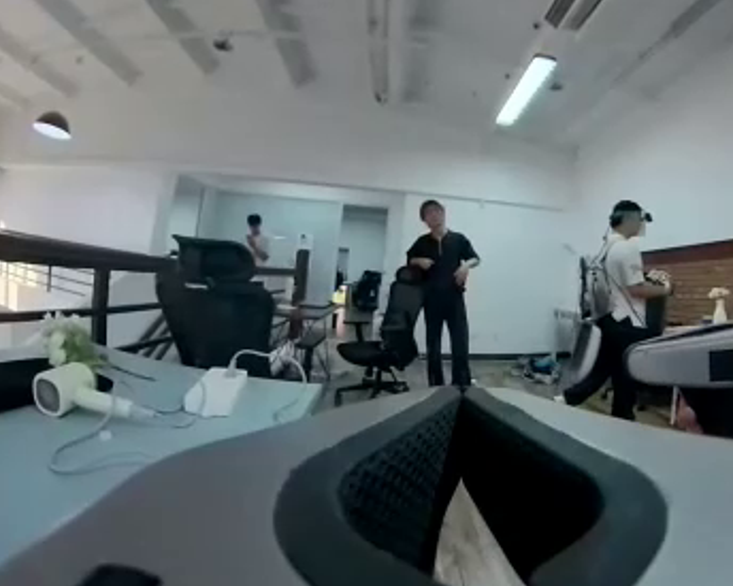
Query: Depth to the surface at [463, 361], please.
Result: 2.69 m
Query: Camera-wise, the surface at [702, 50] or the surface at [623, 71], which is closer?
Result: the surface at [702, 50]
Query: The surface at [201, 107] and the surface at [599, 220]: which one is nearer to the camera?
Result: the surface at [599, 220]
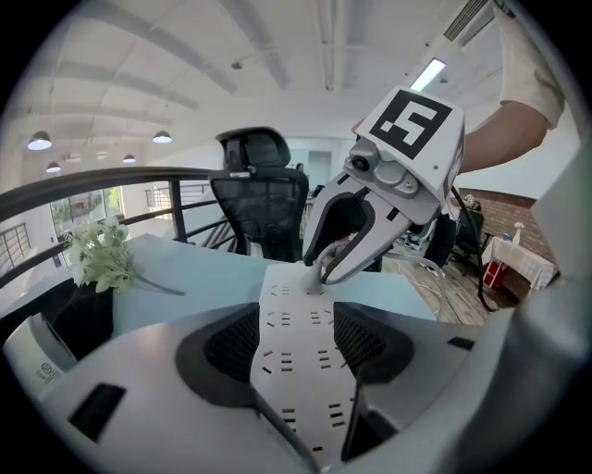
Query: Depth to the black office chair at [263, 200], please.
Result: 0.60 m
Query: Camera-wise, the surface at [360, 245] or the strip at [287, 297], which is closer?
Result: the surface at [360, 245]
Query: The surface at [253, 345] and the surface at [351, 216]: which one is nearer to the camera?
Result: the surface at [253, 345]
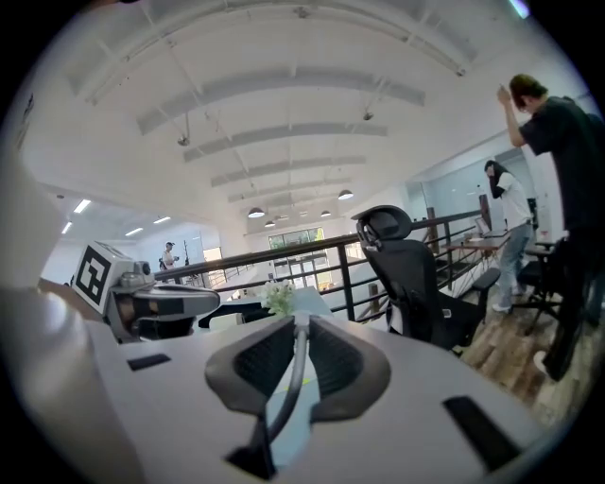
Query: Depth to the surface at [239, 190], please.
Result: 4.97 m
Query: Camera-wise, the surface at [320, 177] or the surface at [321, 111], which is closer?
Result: the surface at [321, 111]
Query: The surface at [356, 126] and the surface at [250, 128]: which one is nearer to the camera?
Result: the surface at [250, 128]
